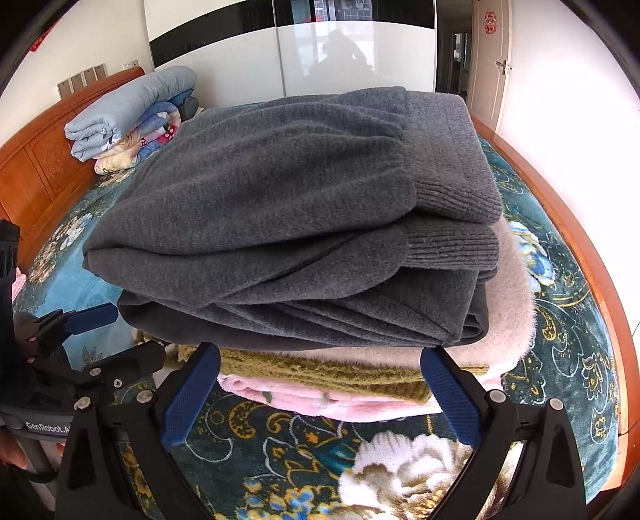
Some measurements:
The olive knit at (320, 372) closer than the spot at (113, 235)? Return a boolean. False
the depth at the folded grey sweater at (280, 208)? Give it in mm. 80
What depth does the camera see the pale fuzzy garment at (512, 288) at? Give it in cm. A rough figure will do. 14
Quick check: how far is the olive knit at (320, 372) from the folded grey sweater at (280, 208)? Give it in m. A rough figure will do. 0.12
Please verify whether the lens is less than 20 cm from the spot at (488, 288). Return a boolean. True
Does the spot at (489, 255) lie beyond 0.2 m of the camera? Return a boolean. False
